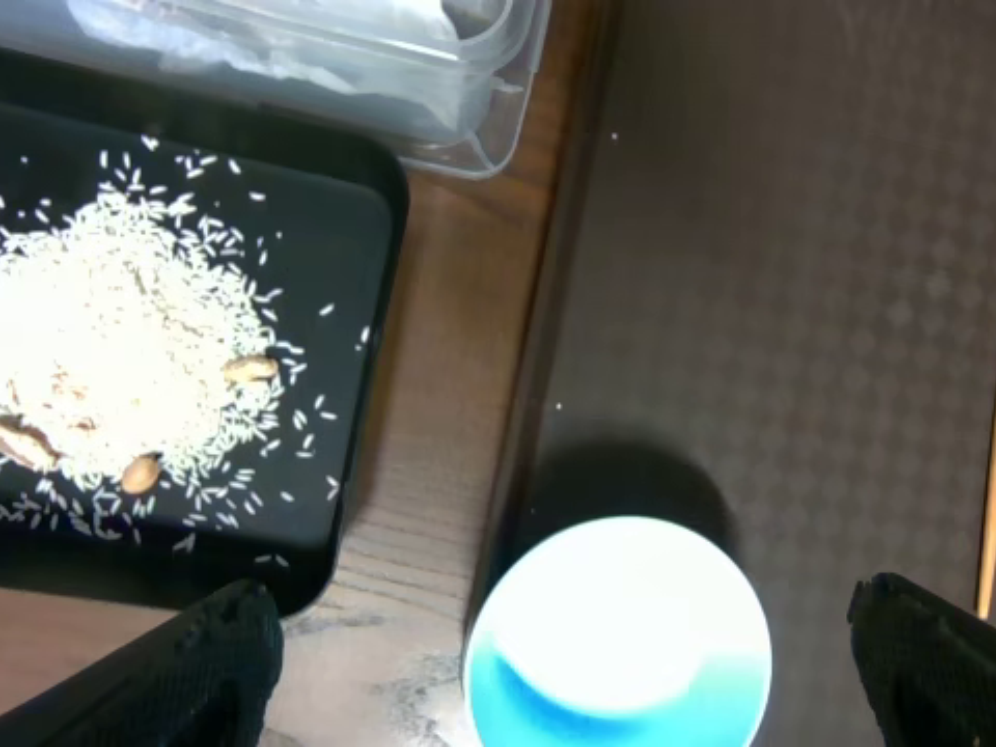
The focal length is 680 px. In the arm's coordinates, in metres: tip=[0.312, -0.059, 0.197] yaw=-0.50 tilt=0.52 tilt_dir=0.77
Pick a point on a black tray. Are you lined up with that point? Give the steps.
Black tray: pixel (32, 115)
Where the gripper would land: (481, 469)
Error right in the picture ≈ -0.184 m
Error up in the picture ≈ 0.145 m
Picture right, in the arm's axes = (cos(yaw), sin(yaw)) = (cos(-0.50), sin(-0.50)) = (0.878, -0.479)
Picture up, in the arm's axes = (-sin(yaw), cos(yaw)) = (0.479, 0.878)
Move = error right × picture right + error up × picture up = -0.184 × (0.878, -0.479) + 0.145 × (0.479, 0.878) = (-0.092, 0.215) m
Target = tip + move = (0.312, -0.059) + (-0.092, 0.215) = (0.220, 0.156) m
Distance to move = √((-0.092)² + 0.215²) = 0.234 m
Lined up (within 0.02 m)? 0.234 ≥ 0.02, so no
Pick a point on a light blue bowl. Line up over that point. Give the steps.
Light blue bowl: pixel (619, 660)
Where the gripper would land: (481, 469)
Error right in the picture ≈ 0.061 m
Error up in the picture ≈ -0.084 m
Picture right, in the arm's axes = (cos(yaw), sin(yaw)) = (cos(-0.50), sin(-0.50)) = (0.878, -0.479)
Picture up, in the arm's axes = (-sin(yaw), cos(yaw)) = (0.479, 0.878)
Move = error right × picture right + error up × picture up = 0.061 × (0.878, -0.479) + (-0.084) × (0.479, 0.878) = (0.013, -0.103) m
Target = tip + move = (0.312, -0.059) + (0.013, -0.103) = (0.325, -0.162) m
Distance to move = √(0.013² + (-0.103)²) = 0.104 m
Lined up before the move (within 0.02 m)? 0.104 ≥ 0.02, so no
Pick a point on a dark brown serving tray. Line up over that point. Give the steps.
Dark brown serving tray: pixel (766, 333)
Where the gripper would land: (481, 469)
Error right in the picture ≈ 0.133 m
Error up in the picture ≈ 0.063 m
Picture right, in the arm's axes = (cos(yaw), sin(yaw)) = (cos(-0.50), sin(-0.50)) = (0.878, -0.479)
Picture up, in the arm's axes = (-sin(yaw), cos(yaw)) = (0.479, 0.878)
Move = error right × picture right + error up × picture up = 0.133 × (0.878, -0.479) + 0.063 × (0.479, 0.878) = (0.147, -0.008) m
Target = tip + move = (0.312, -0.059) + (0.147, -0.008) = (0.459, -0.067) m
Distance to move = √(0.147² + (-0.008)²) = 0.147 m
Lined up before the move (within 0.02 m)? 0.147 ≥ 0.02, so no
